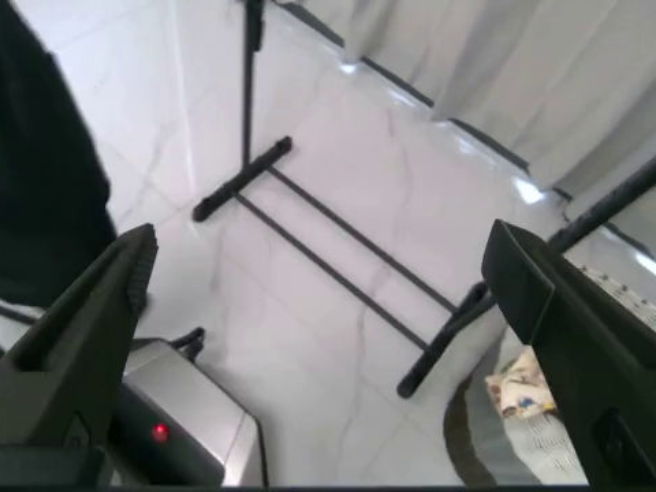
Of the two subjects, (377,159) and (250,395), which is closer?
(250,395)

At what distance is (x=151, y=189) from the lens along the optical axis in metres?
1.260

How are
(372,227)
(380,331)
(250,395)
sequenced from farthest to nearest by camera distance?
1. (372,227)
2. (380,331)
3. (250,395)

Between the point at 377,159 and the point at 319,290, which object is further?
the point at 377,159

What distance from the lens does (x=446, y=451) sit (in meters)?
1.068

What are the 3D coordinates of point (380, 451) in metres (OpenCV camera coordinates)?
(0.120, 0.479, 1.040)

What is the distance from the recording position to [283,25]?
5.641 feet

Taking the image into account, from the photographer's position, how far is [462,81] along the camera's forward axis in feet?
4.784

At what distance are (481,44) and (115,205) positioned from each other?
3.879 ft

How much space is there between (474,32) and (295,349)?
3.453ft

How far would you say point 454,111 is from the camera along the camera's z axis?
5.098 ft

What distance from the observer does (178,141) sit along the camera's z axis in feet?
4.472

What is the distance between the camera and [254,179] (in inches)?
53.01

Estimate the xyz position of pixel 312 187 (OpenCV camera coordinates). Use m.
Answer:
(-0.053, -0.179, 1.373)

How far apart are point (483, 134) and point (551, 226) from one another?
378 mm

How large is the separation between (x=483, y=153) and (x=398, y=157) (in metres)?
0.306

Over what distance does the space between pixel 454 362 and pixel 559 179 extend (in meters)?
0.684

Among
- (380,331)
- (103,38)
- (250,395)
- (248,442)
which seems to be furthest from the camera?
(103,38)

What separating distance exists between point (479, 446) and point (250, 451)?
0.465 m

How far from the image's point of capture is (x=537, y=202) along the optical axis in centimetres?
150.0

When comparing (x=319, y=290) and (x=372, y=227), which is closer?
(x=319, y=290)

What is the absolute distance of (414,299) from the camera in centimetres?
124.7

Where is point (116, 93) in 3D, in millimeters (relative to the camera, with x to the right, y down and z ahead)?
(-704, -508, 1408)
